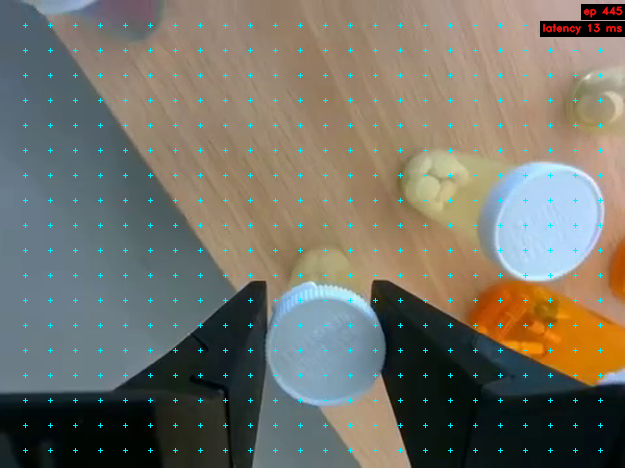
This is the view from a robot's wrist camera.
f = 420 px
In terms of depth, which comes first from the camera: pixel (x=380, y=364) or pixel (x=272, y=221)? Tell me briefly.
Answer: Pixel (x=380, y=364).
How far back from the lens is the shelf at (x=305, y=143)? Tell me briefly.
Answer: Roughly 141 mm from the viewpoint.
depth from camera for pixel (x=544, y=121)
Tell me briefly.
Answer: Estimated at 153 mm.
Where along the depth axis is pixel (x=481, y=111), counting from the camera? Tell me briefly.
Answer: Depth: 148 mm.
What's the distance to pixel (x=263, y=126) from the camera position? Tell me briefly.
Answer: 137 mm, roughly.
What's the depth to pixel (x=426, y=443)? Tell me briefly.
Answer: Approximately 77 mm.
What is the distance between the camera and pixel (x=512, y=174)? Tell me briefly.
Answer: Somewhere near 95 mm.
